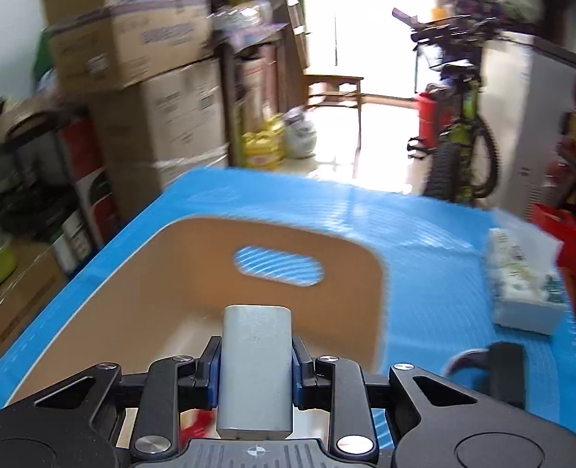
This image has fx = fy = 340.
1. How far are the grey rectangular block at (256, 367) and the tissue pack at (527, 284) from each other? Report lengths in cm. Roughly is fine. Just the number.
36
2. Give the 3D distance separating the surface at (396, 109) and the surface at (280, 119). Report lengths in cm. Roughly is fine. Just the number.
146
3. Need depth of the tissue pack at (527, 284) from the camera. Report lengths in cm. Roughly is fine. Just the number.
32
4. What's the depth to the surface at (65, 166)? Report lengths in cm. Roughly is fine. Just the number.
93
